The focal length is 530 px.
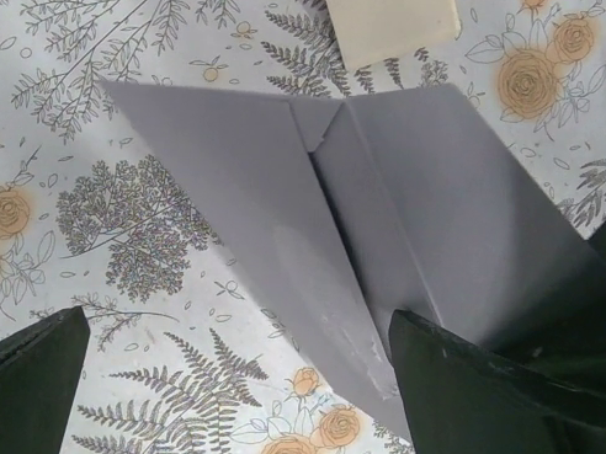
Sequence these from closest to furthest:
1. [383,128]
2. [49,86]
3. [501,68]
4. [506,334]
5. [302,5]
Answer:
[383,128], [506,334], [49,86], [302,5], [501,68]

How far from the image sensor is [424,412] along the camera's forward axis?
121 mm

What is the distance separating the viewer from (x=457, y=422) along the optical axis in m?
0.10

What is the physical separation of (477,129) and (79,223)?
0.870 feet

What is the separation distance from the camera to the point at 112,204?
0.31 metres

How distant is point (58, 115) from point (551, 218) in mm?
278

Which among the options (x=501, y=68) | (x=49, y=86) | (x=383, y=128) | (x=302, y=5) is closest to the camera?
(x=383, y=128)

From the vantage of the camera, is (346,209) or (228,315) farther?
(228,315)

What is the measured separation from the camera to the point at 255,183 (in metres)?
0.12

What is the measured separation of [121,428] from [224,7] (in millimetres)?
266

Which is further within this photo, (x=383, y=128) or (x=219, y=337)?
(x=219, y=337)

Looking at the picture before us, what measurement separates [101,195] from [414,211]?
24.2cm

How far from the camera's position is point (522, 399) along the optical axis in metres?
0.09

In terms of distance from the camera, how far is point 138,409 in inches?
12.58

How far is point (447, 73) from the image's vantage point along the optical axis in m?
0.35

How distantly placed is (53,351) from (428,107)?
0.10 m

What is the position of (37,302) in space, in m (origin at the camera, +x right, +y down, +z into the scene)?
(-0.161, 0.045, 0.303)

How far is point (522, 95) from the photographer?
36.0 centimetres

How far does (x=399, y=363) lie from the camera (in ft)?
0.46

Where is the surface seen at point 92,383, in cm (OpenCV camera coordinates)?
(-13.1, 9.7, 31.3)

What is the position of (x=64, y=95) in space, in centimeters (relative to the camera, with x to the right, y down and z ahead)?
(-14.0, -7.8, 30.0)

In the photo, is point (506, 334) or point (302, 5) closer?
point (506, 334)
